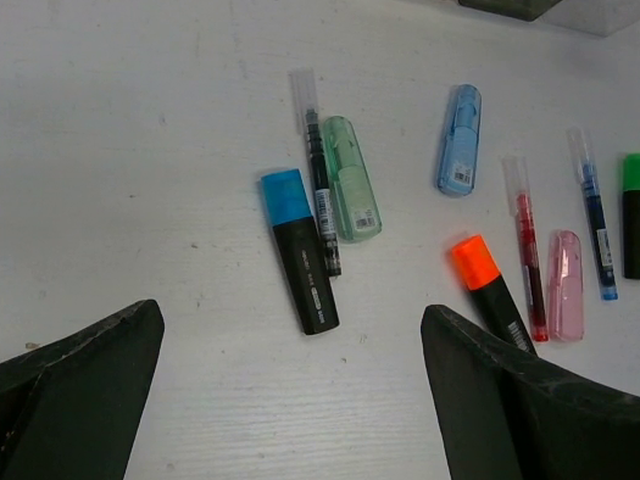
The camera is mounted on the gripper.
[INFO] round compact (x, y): no round compact in view
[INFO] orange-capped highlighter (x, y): <477, 267>
